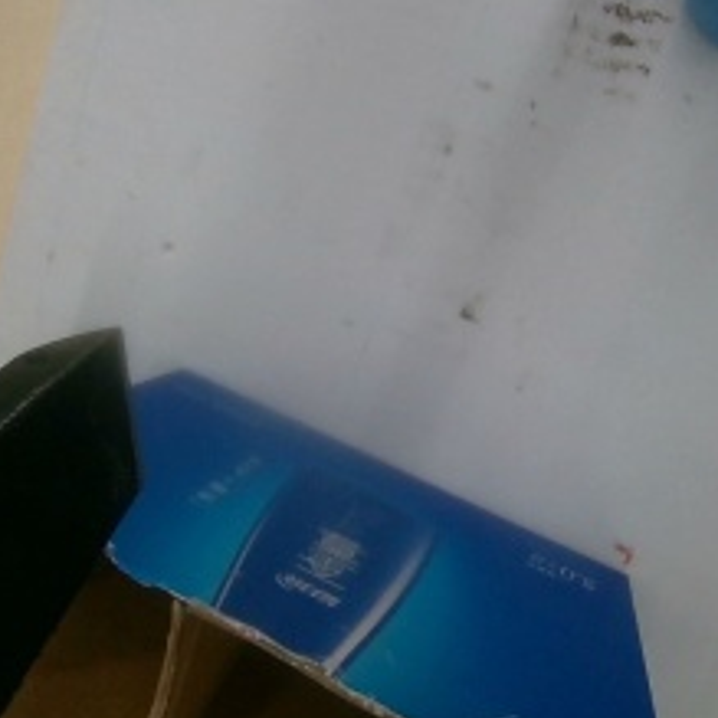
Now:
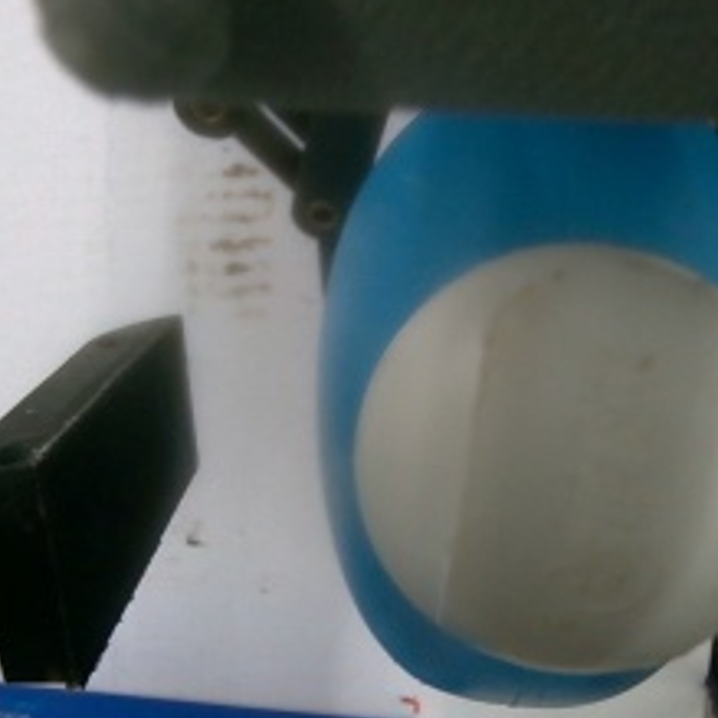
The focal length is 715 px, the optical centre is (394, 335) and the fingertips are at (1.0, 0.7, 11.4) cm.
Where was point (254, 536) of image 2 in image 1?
[532, 327]
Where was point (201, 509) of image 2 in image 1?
[487, 283]
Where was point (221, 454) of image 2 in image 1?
[532, 233]
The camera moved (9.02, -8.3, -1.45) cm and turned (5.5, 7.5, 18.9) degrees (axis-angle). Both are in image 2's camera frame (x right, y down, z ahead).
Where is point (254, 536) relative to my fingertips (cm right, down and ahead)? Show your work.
Same point in image 1: (532, 327)
Lens distortion: small
With the camera's turn undone = (532, 327) rotated by (-5.5, -7.5, -18.9) degrees = (440, 366)
Shift in x = 440 - 254 = 186 px
Pixels from centre = 440 - 394 = 46 px
Depth = (focal length × move right - pixels from centre × move ahead) / shift = (715 × 9.02 - 46 × (-1.45)) / 186 = (6449.3 - (-66.7)) / 186 = 6516 / 186 = 35.0 cm
Right of the camera = (x - centre x) × depth / focal length = (254 - 394) × 35.0 / 715 = -6.9 cm
Down from the camera = (y - centre y) × depth / focal length = (536 - 335) × 35.0 / 715 = 9.8 cm
From the fingertips = (right, down, depth) - fingertips = (-6.9, 9.8, 35.0) - (1.0, 0.7, 11.4) = (-7.9, 9.1, 23.6) cm
Between the fingers? no
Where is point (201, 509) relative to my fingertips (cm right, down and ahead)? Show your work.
Same point in image 1: (487, 283)
Lens distortion: small
With the camera's turn undone = (487, 283) rotated by (-5.5, -7.5, -18.9) degrees = (384, 339)
Shift in x = 384 - 201 = 183 px
Pixels from centre = 384 - 394 = -10 px
Depth = (focal length × move right - pixels from centre × move ahead) / shift = (715 × 9.02 - (-10) × (-1.45)) / 183 = (6449.3 - 14.5) / 183 = 6434.8 / 183 = 35.2 cm
Right of the camera = (x - centre x) × depth / focal length = (201 - 394) × 35.2 / 715 = -9.5 cm
Down from the camera = (y - centre y) × depth / focal length = (509 - 335) × 35.2 / 715 = 8.6 cm
From the fingertips = (right, down, depth) - fingertips = (-9.5, 8.6, 35.2) - (1.0, 0.7, 11.4) = (-10.5, 7.9, 23.8) cm
Between the fingers? no
